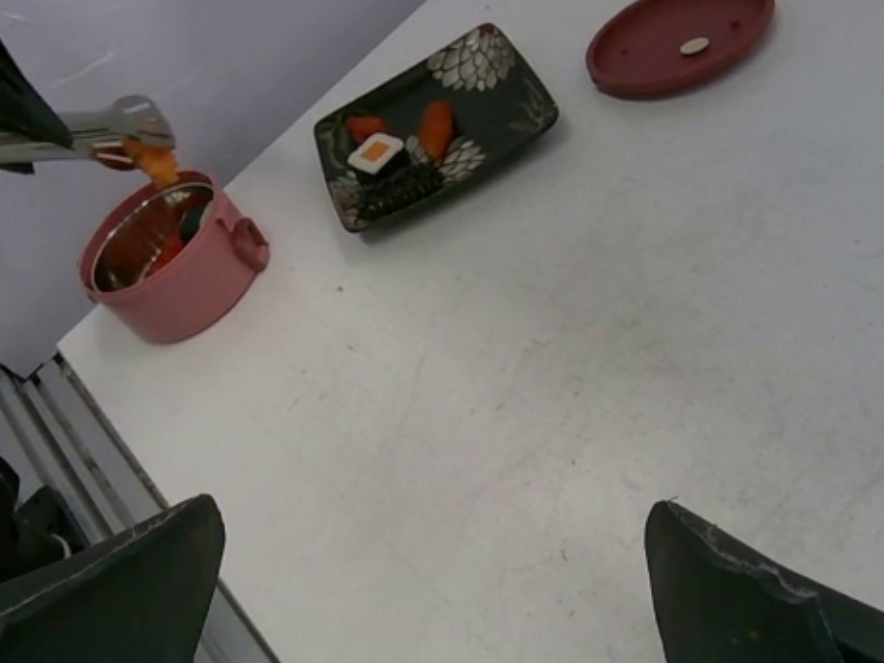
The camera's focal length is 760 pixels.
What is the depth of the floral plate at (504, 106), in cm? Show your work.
Real size ≈ 19.5 cm
Opposite edges: (330, 191), (531, 71)
Size in the image = √((531 − 330)² + (191 − 71)²) = 234 px
Distance from the camera = focal length × real size / size in the image = 760 × 19.5 / 234 = 63.3 cm
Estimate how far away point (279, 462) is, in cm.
53.0
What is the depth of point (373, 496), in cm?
48.1
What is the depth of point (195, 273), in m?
0.609
